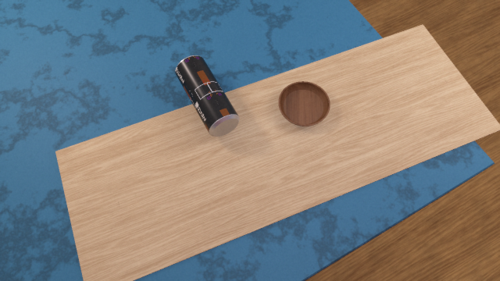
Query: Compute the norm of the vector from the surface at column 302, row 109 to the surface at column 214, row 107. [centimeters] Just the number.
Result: 15
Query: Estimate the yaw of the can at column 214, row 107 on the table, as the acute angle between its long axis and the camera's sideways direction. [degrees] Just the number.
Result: 61
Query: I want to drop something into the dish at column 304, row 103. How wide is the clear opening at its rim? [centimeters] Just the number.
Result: 8
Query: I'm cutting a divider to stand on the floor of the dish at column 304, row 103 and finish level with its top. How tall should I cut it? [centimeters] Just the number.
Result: 1
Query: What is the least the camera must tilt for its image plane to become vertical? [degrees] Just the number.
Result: 65
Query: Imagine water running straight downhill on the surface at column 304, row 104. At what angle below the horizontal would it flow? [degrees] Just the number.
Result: 0
